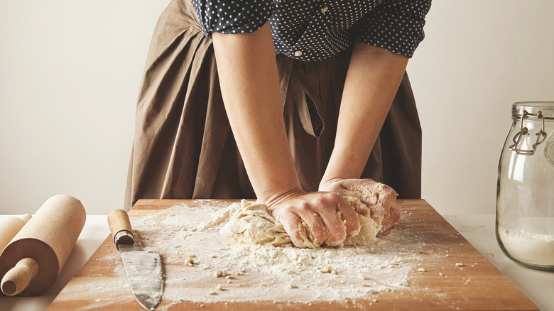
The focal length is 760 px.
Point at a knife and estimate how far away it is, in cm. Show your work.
Pixel: (137, 262)
Endpoints: (113, 209), (157, 304)
Apparent span = sqrt((157 - 113)**2 + (304 - 209)**2) = 105 px
Physical span ~ 17.5 cm
Depth = focal length * physical span / apparent span = 760 * 17.5 / 105 = 126.7 cm
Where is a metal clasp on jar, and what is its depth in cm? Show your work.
Pixel: (526, 132)
Endpoints: (520, 153), (539, 110)
Apparent span = sqrt((539 - 520)**2 + (153 - 110)**2) = 47 px
Physical span ~ 8.2 cm
Depth = focal length * physical span / apparent span = 760 * 8.2 / 47 = 132.6 cm
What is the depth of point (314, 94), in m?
1.832
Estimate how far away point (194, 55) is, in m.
1.868
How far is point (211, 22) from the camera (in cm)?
143.7
